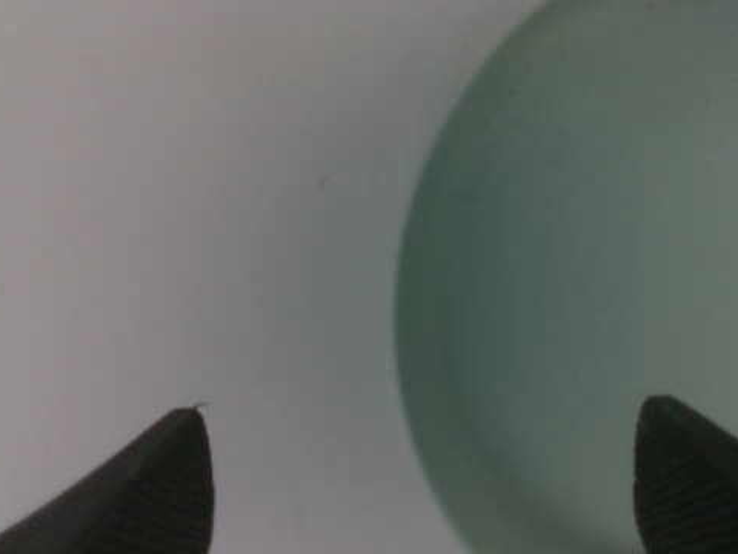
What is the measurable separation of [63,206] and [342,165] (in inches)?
2.85

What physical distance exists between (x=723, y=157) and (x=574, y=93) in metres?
0.05

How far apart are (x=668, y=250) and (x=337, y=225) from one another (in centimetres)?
9.5

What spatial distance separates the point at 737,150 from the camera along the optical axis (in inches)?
7.75

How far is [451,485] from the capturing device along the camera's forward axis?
0.643 feet

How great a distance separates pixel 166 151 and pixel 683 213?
0.472 ft

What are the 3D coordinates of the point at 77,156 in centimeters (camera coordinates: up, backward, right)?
(3.1, -18.3, -7.5)

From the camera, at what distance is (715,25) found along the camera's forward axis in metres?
0.19

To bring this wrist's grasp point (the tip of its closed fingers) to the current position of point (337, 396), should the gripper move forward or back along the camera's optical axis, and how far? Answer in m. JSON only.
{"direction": "forward", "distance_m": 0.075}

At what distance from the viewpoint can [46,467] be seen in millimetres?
188

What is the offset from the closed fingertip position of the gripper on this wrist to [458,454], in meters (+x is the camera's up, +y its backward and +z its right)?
(-0.019, -0.075, 0.016)

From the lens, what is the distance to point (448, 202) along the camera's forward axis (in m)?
0.19

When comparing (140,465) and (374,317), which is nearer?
(140,465)

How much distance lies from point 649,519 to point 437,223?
100 millimetres

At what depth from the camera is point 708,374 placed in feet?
0.66

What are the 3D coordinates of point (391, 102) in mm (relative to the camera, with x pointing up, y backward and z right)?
(47, -189, 6)

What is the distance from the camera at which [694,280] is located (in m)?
0.20

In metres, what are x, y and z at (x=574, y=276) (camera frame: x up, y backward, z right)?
(0.000, -0.195, 0.058)

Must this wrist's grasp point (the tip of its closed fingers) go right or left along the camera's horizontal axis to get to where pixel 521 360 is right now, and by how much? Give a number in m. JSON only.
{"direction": "right", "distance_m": 0.034}

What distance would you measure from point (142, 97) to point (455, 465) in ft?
0.42

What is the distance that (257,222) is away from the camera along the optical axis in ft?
0.62

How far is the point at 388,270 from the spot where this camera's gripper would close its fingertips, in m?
0.08

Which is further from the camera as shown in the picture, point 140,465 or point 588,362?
point 588,362

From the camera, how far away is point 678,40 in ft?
0.63
